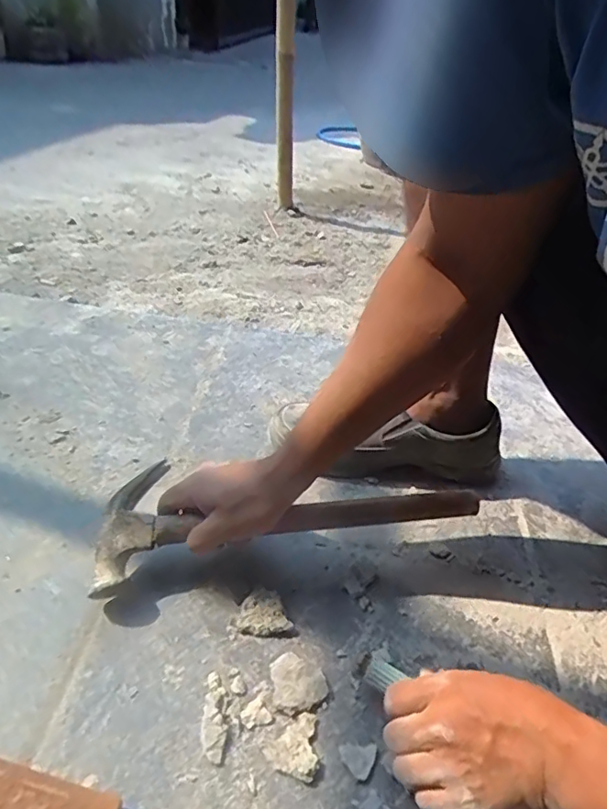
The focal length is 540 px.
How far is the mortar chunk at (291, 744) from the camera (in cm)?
39.6
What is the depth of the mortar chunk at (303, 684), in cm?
43.0
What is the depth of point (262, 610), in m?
0.462
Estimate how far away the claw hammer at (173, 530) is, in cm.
50.3
